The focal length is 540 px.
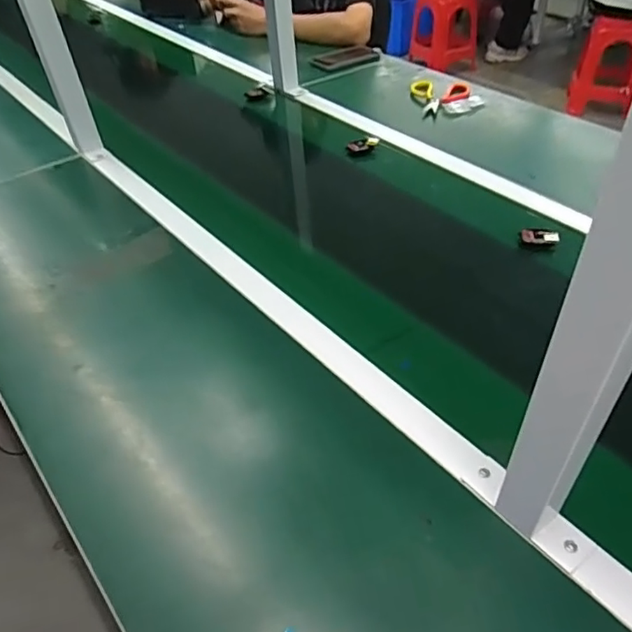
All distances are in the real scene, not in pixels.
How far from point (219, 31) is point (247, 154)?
0.37 metres

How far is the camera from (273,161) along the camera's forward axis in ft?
6.12

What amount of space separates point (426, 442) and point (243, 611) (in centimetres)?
117.7

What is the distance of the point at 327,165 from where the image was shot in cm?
115.8

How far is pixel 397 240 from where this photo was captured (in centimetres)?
85.2

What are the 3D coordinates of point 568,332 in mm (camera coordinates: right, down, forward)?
(150, 11, 315)

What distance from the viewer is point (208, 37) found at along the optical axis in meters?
1.65

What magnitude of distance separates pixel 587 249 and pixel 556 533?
267mm

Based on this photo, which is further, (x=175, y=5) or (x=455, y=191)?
(x=175, y=5)

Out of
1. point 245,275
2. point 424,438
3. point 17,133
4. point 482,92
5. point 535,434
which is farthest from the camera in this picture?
point 17,133

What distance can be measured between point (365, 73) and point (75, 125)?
0.68 meters

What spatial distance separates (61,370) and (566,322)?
4.040 ft

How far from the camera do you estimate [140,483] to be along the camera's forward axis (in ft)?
4.44

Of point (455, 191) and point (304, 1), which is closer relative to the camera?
point (455, 191)

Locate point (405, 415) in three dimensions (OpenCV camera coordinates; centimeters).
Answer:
(9.1, 10.3, 53.7)

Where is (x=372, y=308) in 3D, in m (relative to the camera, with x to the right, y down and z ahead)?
(0.072, -0.005, 0.675)

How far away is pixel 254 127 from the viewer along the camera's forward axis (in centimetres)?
182.8

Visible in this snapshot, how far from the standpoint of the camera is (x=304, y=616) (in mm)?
1313

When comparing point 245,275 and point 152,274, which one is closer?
point 245,275

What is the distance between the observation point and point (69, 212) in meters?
1.49

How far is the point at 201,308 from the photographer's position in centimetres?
140.5

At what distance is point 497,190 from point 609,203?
2.085 ft

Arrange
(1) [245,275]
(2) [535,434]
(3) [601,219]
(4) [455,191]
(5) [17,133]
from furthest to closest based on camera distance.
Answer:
1. (5) [17,133]
2. (4) [455,191]
3. (1) [245,275]
4. (2) [535,434]
5. (3) [601,219]
